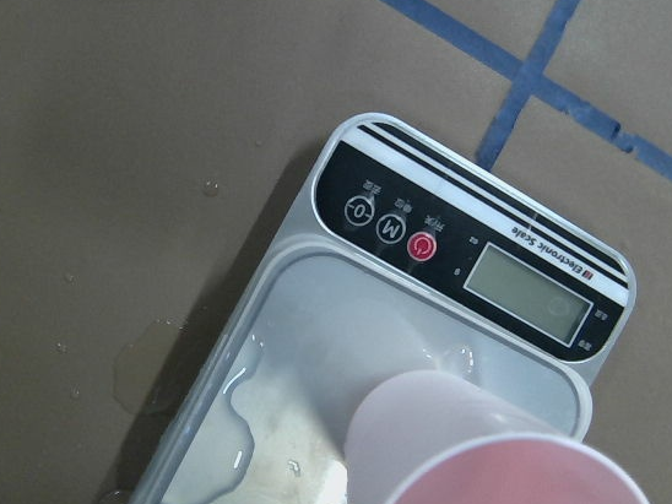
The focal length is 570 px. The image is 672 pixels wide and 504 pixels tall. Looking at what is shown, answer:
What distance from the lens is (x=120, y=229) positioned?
22.8 cm

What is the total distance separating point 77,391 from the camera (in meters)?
0.232

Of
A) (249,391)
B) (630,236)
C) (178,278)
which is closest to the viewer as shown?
(249,391)

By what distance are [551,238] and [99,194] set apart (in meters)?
0.185

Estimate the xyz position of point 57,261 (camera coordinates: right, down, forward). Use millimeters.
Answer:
(-112, 4, 225)

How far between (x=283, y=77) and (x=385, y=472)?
0.509 ft

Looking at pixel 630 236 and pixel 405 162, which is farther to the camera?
pixel 630 236

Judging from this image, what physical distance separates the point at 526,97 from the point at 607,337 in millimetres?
109

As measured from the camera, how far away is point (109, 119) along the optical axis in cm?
22.3

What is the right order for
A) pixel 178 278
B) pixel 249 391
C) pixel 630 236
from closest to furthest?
1. pixel 249 391
2. pixel 178 278
3. pixel 630 236

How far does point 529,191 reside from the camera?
0.256m

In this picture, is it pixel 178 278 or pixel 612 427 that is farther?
pixel 612 427

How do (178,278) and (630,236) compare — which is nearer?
(178,278)

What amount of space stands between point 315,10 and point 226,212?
91 millimetres

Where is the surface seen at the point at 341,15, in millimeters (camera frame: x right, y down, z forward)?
(2, -98, 234)

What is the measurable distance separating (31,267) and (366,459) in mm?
150

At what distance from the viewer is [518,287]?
23.7 cm

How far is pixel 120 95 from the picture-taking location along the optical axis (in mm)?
223

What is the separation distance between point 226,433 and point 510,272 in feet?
0.423

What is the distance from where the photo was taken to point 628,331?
271 millimetres

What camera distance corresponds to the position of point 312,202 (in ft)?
0.724

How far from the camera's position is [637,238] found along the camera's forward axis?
267 millimetres

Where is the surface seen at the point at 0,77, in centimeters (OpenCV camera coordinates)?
(-13.0, -6.8, 21.6)
